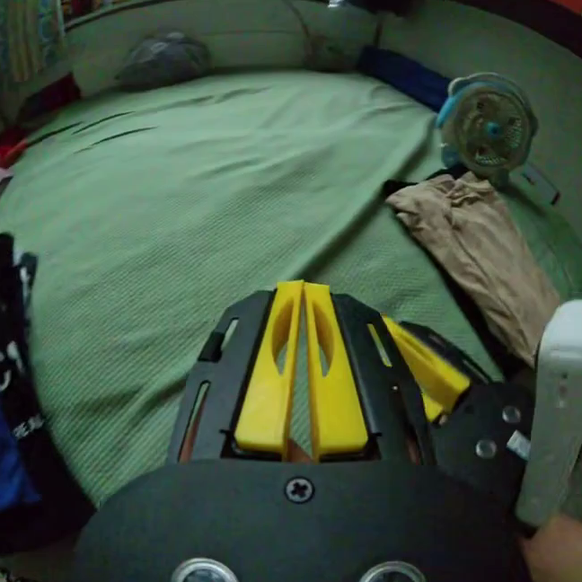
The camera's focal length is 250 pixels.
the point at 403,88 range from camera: 0.856 meters
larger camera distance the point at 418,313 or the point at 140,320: the point at 418,313
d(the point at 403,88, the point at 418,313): 1.152 meters
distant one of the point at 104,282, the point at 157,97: the point at 157,97
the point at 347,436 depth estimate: 0.062 meters
